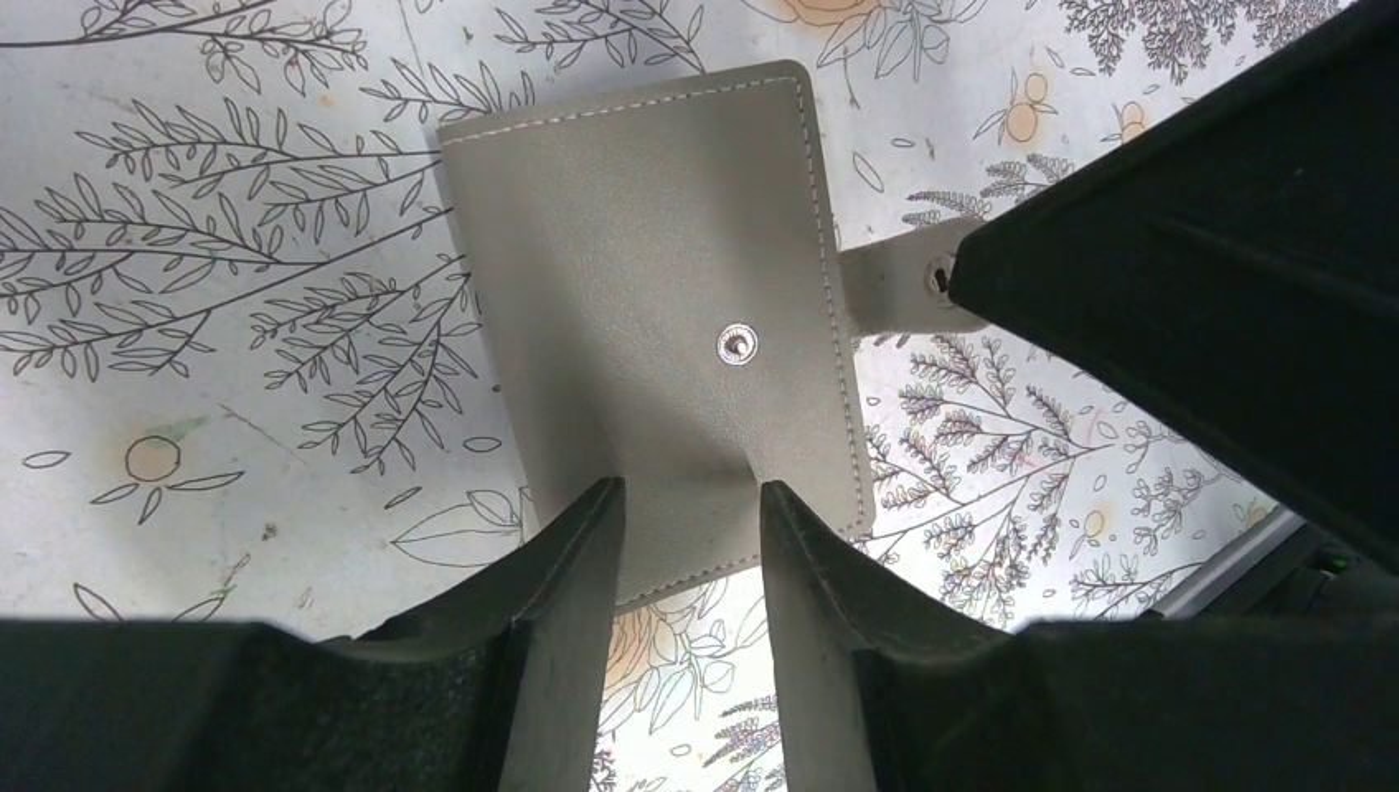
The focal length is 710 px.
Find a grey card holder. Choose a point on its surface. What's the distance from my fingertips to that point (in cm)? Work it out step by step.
Where the fingertips would meet: pixel (692, 493), depth ≈ 14.9 cm
Grey card holder: pixel (649, 243), depth ≈ 13.9 cm
Ahead = object depth - fingertip depth = 13.9 - 14.9 = -1.0 cm
Right of the fingertips ≈ -0.8 cm
Down from the fingertips ≈ -5.0 cm
Straight-line distance = √(ahead² + right² + down²) = √((-1.0)² + (-0.8)² + (-5.0)²) = 5.2 cm
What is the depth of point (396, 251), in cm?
13.8
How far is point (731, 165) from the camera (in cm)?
14.1
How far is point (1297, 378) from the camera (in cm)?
8.3
